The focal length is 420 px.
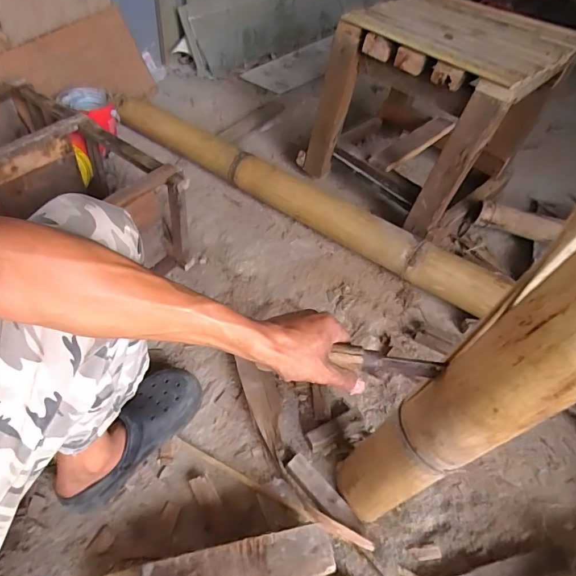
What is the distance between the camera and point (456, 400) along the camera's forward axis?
46.6cm

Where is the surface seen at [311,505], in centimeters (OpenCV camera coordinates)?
(3.1, 33.7, 69.8)

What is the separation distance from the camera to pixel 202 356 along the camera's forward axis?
0.832 metres

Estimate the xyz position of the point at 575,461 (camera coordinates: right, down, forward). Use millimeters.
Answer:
(444, 269, 757)

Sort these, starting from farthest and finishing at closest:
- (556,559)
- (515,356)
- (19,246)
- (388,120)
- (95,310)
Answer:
(388,120) > (556,559) > (515,356) > (95,310) > (19,246)

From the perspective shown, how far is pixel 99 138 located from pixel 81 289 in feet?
2.157

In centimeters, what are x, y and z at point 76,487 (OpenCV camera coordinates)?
(-31.7, 29.4, 61.2)

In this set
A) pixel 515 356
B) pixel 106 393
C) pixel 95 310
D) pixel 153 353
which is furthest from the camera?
pixel 153 353

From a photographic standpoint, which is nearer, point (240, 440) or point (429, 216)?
point (240, 440)

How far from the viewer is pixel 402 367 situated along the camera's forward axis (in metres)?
0.485

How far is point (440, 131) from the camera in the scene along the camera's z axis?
1.136 m

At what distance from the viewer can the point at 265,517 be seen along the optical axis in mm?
685

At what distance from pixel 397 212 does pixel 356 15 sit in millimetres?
489

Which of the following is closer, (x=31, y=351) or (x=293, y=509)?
(x=31, y=351)

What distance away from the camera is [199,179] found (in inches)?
44.48

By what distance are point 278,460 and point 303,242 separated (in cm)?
49.7

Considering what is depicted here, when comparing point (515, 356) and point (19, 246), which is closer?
point (19, 246)

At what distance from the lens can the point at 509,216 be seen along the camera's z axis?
1051 mm

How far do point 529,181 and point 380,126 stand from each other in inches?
18.46

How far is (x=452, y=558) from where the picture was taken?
2.254 feet

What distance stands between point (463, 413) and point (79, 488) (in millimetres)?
538

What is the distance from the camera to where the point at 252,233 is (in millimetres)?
1027

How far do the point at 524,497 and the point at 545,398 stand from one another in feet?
1.422
